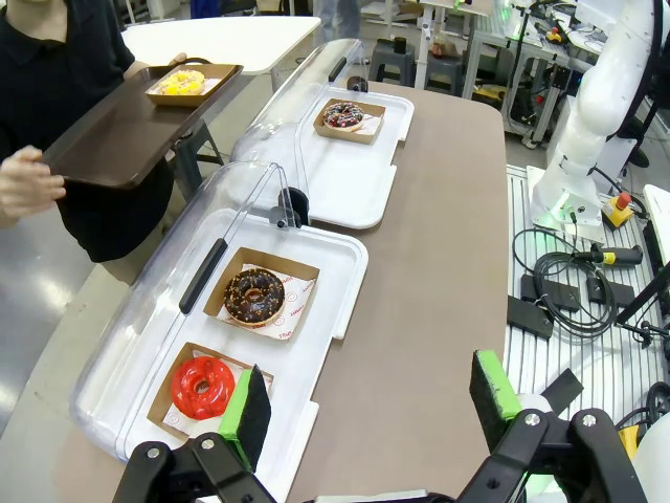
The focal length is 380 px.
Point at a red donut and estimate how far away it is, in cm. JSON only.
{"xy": [203, 383], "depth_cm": 47.8}
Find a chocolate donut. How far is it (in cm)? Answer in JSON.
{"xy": [254, 293], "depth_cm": 55.7}
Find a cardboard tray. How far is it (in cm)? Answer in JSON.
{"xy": [222, 72], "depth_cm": 63.7}
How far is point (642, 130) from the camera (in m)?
1.600
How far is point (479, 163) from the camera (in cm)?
78.7
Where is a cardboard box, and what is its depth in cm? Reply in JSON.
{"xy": [375, 110], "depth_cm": 87.0}
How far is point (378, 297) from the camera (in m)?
0.591
